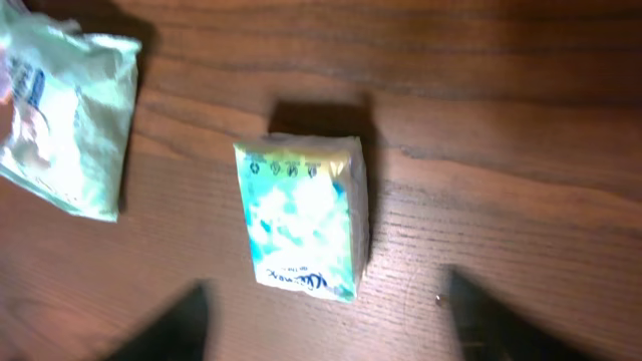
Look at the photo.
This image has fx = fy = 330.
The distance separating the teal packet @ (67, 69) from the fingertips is 6 inches.
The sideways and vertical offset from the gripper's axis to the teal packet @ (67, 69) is 5 inches to the left and 2 inches up.
